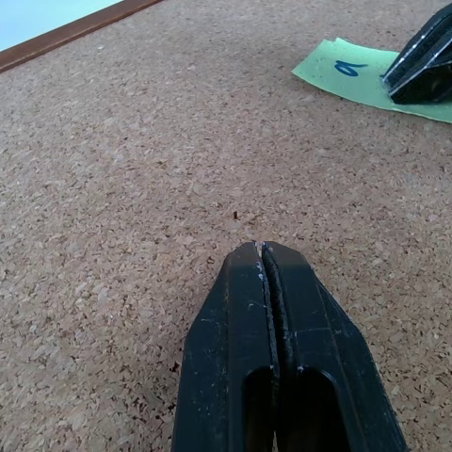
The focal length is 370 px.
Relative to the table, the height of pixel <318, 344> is 3.2 centimetres.
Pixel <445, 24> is 2.7 centimetres above the table.
